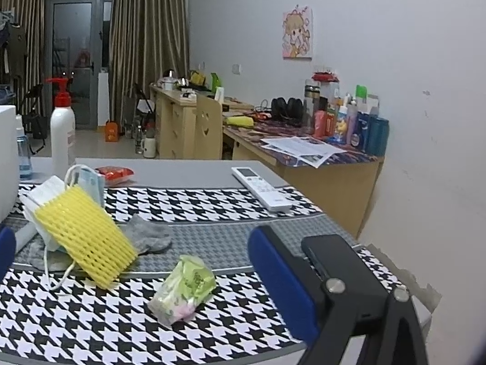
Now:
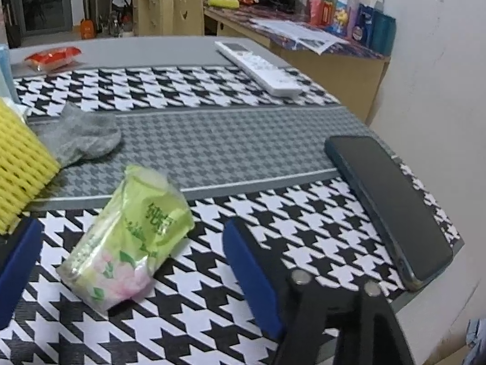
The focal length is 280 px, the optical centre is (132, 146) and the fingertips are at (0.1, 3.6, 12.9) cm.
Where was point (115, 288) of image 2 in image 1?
[179, 310]
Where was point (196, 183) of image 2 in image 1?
[216, 267]
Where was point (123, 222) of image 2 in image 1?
[183, 280]
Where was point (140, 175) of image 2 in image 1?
[191, 258]
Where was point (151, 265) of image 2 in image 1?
[195, 302]
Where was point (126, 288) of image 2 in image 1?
[184, 311]
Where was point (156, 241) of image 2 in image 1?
[197, 292]
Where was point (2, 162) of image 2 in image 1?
[107, 247]
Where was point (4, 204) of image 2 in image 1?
[108, 271]
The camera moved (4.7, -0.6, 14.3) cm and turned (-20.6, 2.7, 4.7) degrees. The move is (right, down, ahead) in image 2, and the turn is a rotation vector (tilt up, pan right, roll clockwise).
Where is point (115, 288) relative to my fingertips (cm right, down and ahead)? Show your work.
In image 1: (179, 310)
Lens distortion: too large to triangulate
Depth by eye ≈ 11.4 cm
Right of the camera ≈ -0.8 cm
Down from the camera ≈ 6.4 cm
Offset = (right, down, depth) − fingertips = (-0.8, 6.4, 11.4) − (0.1, 3.6, 12.9) = (-0.9, 2.8, -1.5) cm
Would closing now pinch that exact spot? no
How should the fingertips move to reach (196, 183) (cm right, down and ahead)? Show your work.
In image 1: (216, 267)
Lens distortion: too large to triangulate
Depth by eye ≈ 19.3 cm
Right of the camera ≈ 4.6 cm
Down from the camera ≈ 2.6 cm
Offset = (right, down, depth) − fingertips = (4.6, 2.6, 19.3) − (0.1, 3.6, 12.9) = (4.5, -1.0, 6.4) cm
Would closing now pinch that exact spot? no
